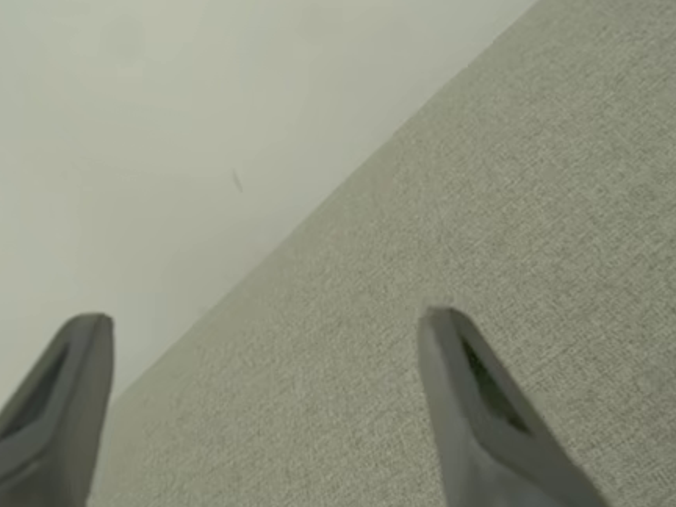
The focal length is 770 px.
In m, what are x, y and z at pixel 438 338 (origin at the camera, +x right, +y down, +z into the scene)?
(0.014, 0.011, 0.102)

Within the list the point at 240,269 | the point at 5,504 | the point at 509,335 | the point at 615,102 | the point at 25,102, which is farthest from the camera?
the point at 240,269

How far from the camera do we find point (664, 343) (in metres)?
0.215

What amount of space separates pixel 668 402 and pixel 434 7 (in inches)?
17.86

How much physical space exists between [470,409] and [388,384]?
20.1cm

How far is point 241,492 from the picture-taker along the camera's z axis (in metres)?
0.313

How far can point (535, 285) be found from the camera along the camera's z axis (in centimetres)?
26.4

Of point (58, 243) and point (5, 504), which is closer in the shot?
point (5, 504)

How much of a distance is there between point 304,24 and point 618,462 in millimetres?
465

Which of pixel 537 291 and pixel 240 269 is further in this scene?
pixel 240 269

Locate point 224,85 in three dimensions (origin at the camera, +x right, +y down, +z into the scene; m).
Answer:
(-0.089, -0.132, 0.611)

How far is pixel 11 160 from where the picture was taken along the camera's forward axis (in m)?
0.625

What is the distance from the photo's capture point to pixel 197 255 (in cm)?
67.6

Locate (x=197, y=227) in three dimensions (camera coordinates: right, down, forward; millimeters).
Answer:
(-121, -22, 663)

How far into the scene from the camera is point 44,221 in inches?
25.61

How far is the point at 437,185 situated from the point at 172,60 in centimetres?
31.5

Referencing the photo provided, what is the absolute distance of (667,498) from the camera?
187 mm

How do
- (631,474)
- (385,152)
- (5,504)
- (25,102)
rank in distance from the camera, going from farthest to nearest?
(25,102), (385,152), (631,474), (5,504)

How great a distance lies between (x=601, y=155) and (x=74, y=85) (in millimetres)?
449

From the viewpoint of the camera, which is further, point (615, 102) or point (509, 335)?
point (615, 102)

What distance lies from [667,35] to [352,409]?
189 mm

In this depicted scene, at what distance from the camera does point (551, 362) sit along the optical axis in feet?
0.785

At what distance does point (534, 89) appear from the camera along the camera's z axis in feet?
1.175
